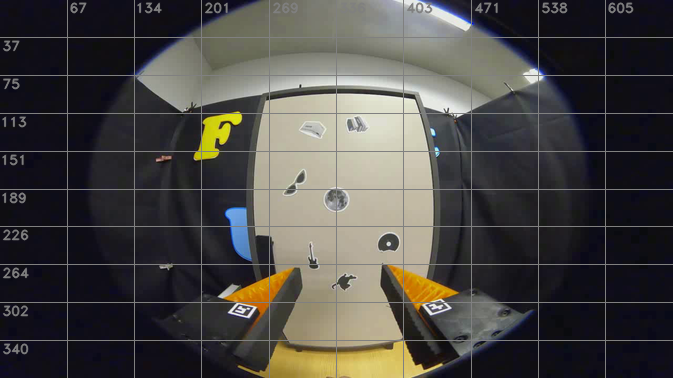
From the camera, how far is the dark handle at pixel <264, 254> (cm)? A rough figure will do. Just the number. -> 27
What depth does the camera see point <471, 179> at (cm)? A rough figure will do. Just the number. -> 74
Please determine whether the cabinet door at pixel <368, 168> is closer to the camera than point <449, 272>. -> yes
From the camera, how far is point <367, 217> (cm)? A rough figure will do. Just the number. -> 29
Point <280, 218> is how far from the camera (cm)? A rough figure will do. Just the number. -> 28
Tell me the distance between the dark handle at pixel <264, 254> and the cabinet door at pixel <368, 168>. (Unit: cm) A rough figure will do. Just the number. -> 25
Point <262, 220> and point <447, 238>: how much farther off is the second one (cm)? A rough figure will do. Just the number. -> 52
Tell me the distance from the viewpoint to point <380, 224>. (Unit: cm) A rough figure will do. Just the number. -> 29
